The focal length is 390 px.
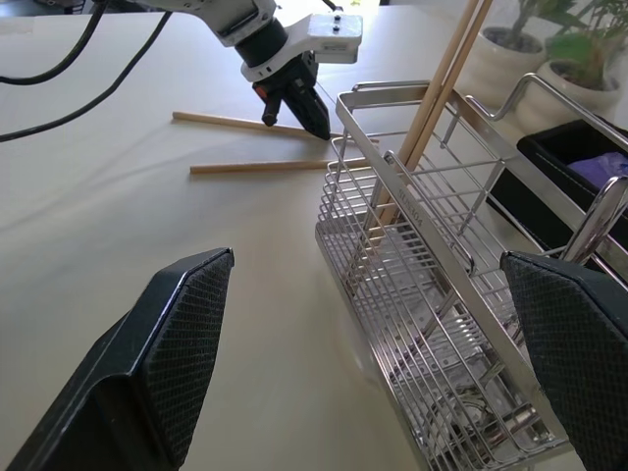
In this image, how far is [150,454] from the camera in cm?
6.3

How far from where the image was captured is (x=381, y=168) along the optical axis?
0.20 m

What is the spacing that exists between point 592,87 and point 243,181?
0.44 metres

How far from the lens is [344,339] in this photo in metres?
0.28

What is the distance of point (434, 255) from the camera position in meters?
0.17

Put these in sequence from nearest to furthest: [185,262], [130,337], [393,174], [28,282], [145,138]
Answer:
[130,337]
[185,262]
[393,174]
[28,282]
[145,138]

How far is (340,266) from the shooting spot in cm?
31.8

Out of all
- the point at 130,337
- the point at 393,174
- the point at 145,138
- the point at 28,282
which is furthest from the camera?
the point at 145,138

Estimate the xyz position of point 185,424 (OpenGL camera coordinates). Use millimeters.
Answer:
(-23, -35, -70)

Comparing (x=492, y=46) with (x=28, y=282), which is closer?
(x=28, y=282)

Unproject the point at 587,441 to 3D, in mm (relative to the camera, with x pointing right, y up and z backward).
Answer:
(49, -36, -68)

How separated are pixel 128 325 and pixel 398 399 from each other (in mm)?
228

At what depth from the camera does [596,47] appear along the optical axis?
451mm

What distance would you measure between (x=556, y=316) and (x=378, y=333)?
0.688ft

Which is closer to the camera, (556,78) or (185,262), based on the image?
(185,262)

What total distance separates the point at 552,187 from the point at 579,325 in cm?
15.2

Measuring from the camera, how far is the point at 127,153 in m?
0.39

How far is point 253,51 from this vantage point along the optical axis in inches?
13.48

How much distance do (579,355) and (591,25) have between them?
54.1 centimetres

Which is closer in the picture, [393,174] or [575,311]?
[575,311]

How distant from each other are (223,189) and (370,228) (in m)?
0.17

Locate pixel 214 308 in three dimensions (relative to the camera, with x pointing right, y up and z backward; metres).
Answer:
(-0.022, -0.017, -0.088)

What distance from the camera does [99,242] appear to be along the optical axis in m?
0.31
